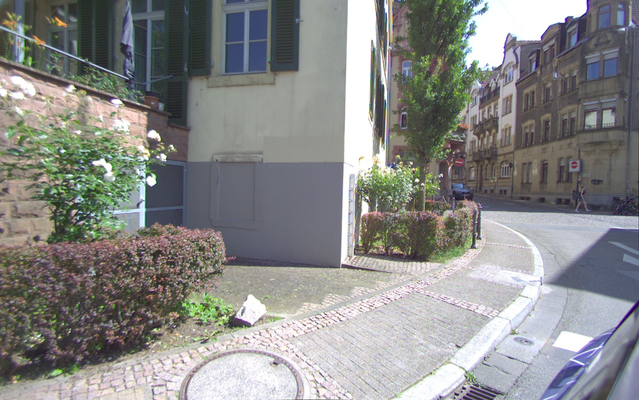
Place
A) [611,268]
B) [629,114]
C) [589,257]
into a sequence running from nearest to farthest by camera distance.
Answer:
[611,268], [589,257], [629,114]

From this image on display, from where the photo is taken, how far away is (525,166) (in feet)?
108

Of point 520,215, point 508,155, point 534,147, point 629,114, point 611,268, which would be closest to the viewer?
point 611,268

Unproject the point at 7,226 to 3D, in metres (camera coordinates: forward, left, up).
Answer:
(3.39, 3.16, -0.30)

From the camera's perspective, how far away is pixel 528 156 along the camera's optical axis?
32.3 m

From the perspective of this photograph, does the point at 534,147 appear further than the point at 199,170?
Yes

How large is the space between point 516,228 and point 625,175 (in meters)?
17.1

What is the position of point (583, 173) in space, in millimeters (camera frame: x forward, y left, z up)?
(24496, -19892, 1621)

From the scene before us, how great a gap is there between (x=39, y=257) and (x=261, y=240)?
3.08 metres

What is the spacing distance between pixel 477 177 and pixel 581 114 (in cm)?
2125

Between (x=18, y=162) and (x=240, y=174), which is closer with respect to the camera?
(x=18, y=162)

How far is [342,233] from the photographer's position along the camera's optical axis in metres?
5.54

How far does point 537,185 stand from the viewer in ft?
100

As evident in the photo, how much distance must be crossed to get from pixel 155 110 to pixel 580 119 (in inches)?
1208

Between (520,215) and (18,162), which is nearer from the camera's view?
(18,162)

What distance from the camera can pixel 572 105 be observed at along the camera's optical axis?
26096mm

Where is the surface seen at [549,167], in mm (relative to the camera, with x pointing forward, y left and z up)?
(29556, -20994, 2495)

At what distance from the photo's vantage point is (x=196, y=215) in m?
6.22

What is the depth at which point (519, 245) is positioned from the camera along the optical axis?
819cm

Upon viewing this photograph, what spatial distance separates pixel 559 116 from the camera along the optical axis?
27.7m

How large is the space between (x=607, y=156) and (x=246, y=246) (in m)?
27.7

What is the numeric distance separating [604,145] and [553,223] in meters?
13.7

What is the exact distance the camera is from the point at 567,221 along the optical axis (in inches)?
606
